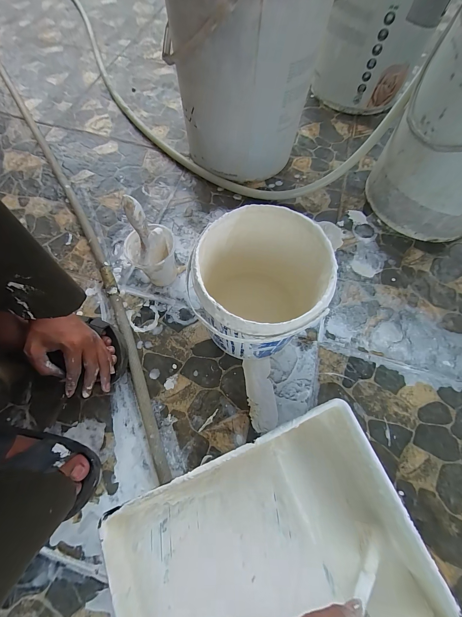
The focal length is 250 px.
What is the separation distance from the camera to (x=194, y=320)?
482 millimetres

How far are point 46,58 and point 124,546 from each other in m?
1.30

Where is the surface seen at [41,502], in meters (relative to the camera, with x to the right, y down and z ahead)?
(-0.174, 0.178, 0.229)

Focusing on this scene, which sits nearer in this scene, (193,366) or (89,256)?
(193,366)

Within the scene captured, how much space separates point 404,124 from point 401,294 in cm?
32.2

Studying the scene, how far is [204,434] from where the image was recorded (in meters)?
0.40

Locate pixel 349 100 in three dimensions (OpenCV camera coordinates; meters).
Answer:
(0.338, -0.593, 0.710)

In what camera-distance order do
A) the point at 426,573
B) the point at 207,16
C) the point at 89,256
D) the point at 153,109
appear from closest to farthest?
the point at 426,573, the point at 207,16, the point at 89,256, the point at 153,109

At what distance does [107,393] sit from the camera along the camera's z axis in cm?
42.6

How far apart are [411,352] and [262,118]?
53.7 cm

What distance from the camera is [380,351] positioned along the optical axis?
45.7 cm

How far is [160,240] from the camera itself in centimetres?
43.2

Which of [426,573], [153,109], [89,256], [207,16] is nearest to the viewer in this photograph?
[426,573]

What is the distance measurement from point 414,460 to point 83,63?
1354 mm

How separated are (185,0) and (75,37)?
33.07 inches

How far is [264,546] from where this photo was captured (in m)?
0.33

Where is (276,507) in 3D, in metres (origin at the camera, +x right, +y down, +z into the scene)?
(0.063, 0.273, 0.342)

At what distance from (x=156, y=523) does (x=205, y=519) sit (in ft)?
0.21

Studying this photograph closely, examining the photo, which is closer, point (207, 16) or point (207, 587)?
point (207, 587)

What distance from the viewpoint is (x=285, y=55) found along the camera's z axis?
1.340 feet

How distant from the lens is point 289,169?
0.64 meters

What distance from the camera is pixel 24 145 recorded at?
65.1cm

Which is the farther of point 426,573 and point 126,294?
point 126,294
